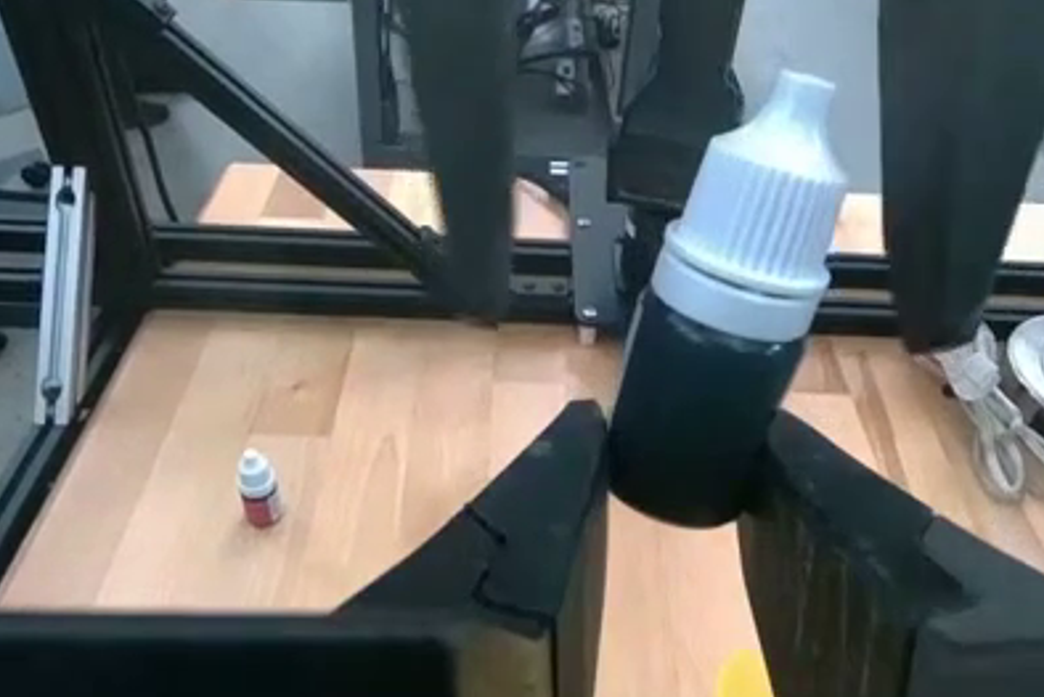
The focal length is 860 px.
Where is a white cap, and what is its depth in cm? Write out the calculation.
Position in the image: (743, 266)
Edge pixels: (724, 330), (808, 76)
Size in pixels = sqrt((808 - 724)^2 + (330 - 76)^2) = 268 px
Real size: about 2.8 cm
Distance from the camera = focal length * real size / size in pixels = 860 * 2.8 / 268 = 9.0 cm
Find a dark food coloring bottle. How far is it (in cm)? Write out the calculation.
Position in the image: (724, 316)
Edge pixels: (652, 516), (811, 78)
Size in pixels = sqrt((811 - 652)^2 + (516 - 78)^2) = 466 px
Real size: about 5.0 cm
Distance from the camera = focal length * real size / size in pixels = 860 * 5.0 / 466 = 9.2 cm
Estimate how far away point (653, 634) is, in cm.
42.7
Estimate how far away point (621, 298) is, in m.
0.601
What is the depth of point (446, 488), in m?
0.484
